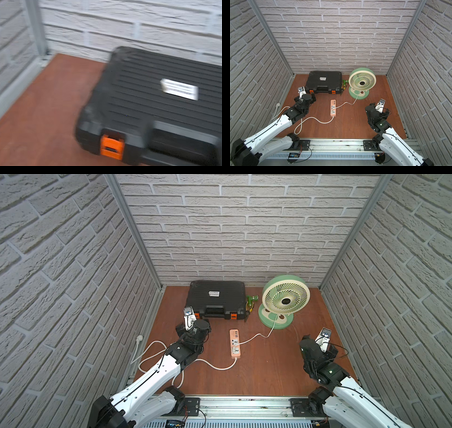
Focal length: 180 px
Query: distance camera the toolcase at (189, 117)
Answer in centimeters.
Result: 31.9
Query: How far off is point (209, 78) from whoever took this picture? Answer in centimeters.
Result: 40.1
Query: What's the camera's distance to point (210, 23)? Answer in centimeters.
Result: 47.0
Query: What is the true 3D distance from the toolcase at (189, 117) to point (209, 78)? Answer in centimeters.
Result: 12.9
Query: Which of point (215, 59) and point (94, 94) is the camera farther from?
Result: point (215, 59)
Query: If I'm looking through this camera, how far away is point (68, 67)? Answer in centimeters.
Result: 54.0
